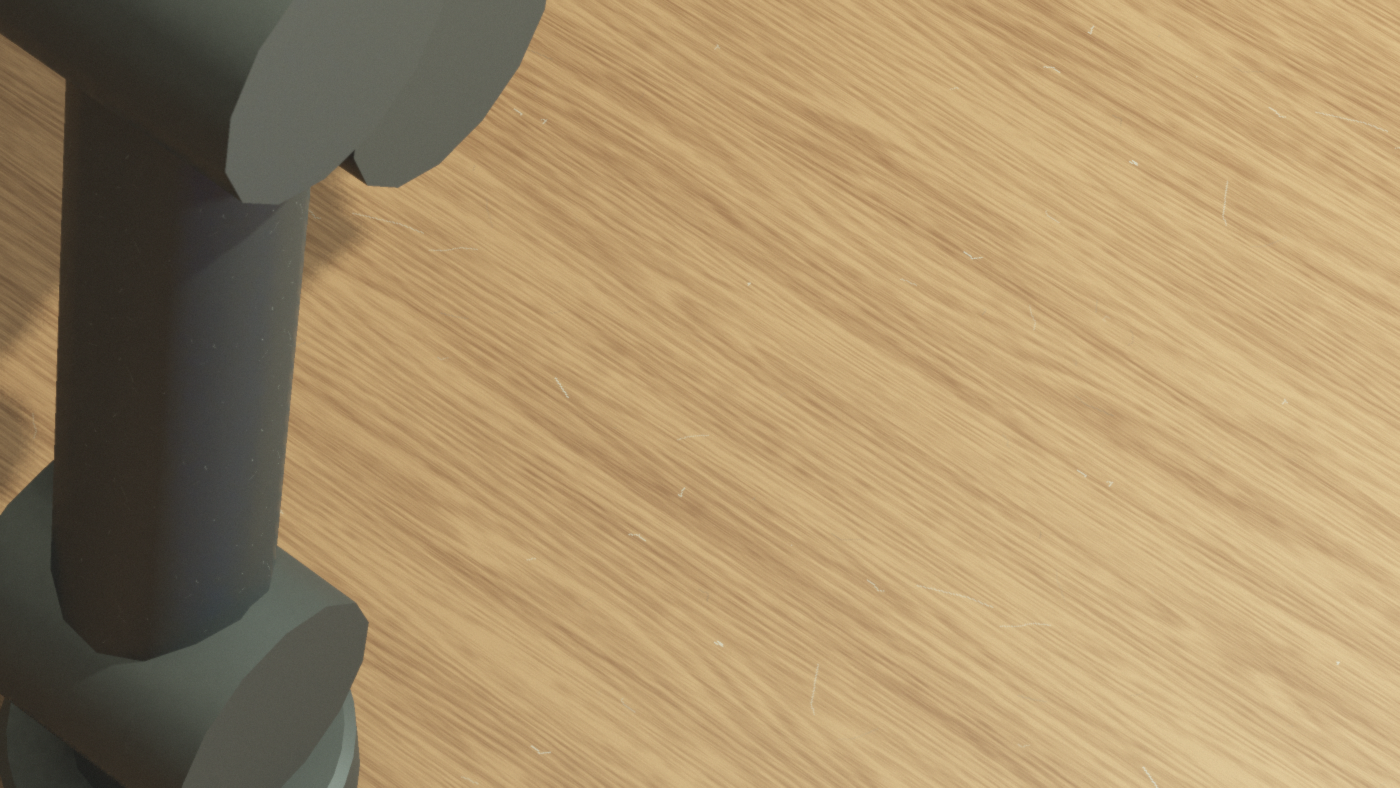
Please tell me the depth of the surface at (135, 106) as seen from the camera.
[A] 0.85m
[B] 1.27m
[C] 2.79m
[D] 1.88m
[B] 1.27m
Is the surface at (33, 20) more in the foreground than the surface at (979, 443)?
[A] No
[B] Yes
[B] Yes
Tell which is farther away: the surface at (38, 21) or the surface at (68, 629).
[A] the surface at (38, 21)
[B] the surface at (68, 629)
[B] the surface at (68, 629)
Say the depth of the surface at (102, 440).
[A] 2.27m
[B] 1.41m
[B] 1.41m
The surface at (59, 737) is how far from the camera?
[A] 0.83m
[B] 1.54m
[B] 1.54m
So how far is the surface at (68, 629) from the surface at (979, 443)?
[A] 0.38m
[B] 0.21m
[A] 0.38m
